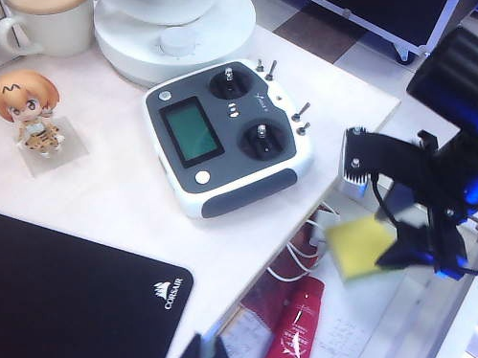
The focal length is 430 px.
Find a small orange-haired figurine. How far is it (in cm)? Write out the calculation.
Pixel: (25, 98)
Edge pixels: (7, 72), (60, 146)
Span in the image = sqrt((60 - 7)^2 + (146 - 72)^2) = 91 px
Actual span ≈ 8.7 cm
Depth = focal length * actual span / span in the image = 430 * 8.7 / 91 = 41.1 cm
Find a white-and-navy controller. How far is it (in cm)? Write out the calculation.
Pixel: (229, 131)
Edge pixels: (161, 161), (296, 107)
Span in the image = sqrt((296 - 161)^2 + (161 - 107)^2) = 145 px
Actual span ≈ 15.2 cm
Depth = focal length * actual span / span in the image = 430 * 15.2 / 145 = 45.1 cm
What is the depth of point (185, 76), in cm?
49.4
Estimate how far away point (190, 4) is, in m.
0.536
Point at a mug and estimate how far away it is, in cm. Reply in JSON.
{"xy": [61, 33], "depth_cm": 53.5}
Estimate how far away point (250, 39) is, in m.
0.551
